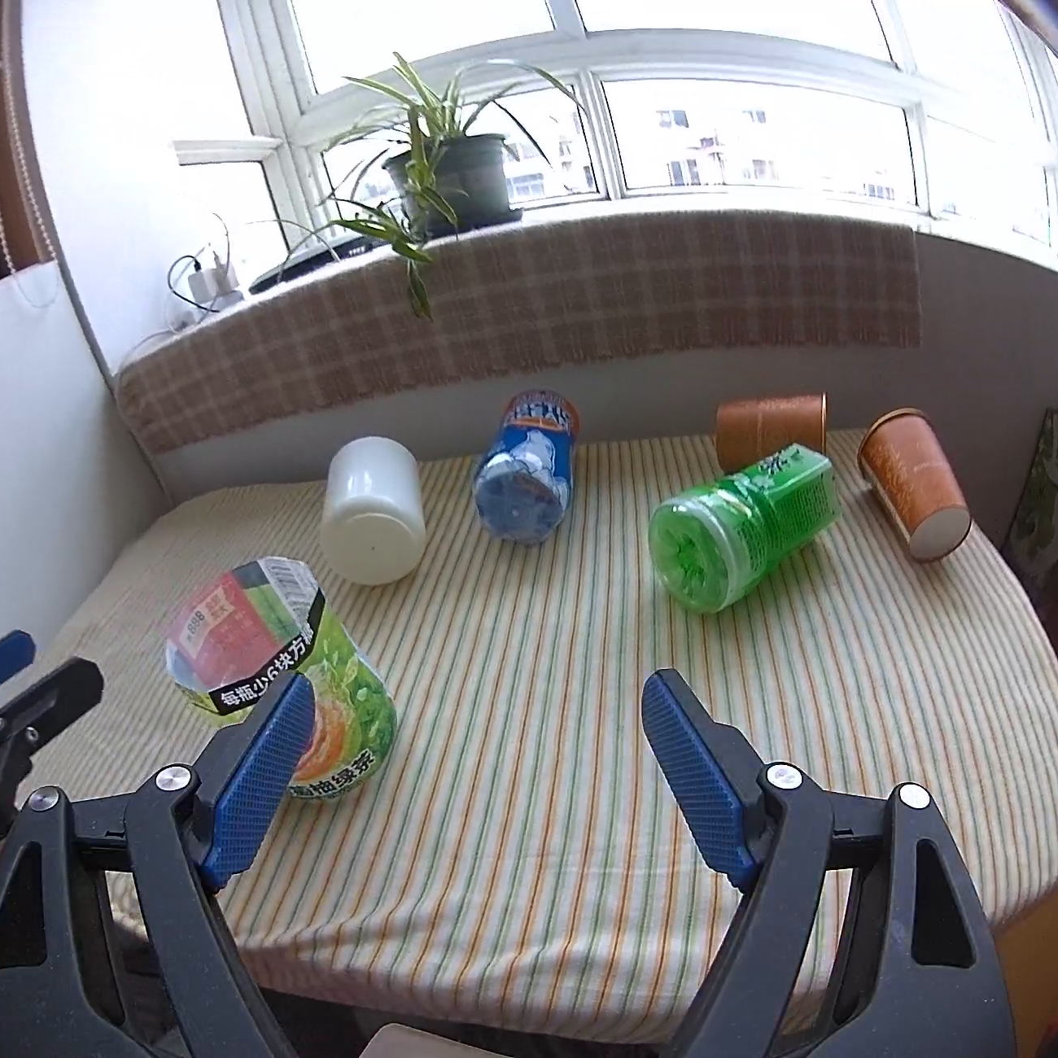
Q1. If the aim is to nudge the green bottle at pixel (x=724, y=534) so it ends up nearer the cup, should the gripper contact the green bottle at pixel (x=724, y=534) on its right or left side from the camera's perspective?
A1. Right

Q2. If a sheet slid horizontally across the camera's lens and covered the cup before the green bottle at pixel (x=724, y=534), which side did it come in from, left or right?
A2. Left

